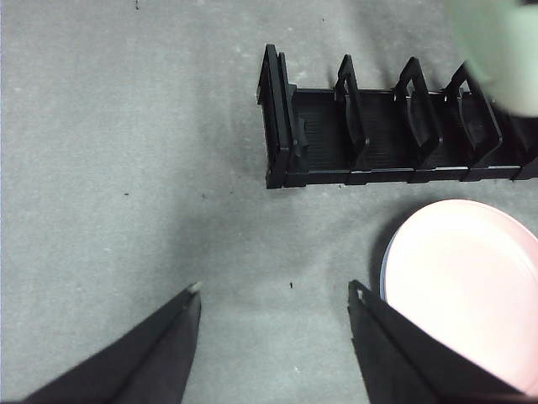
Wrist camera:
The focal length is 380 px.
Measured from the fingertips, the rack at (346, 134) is 0.321 m away.
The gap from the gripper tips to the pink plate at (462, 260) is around 0.338 m.
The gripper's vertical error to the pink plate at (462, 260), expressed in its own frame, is 0.125 m down.
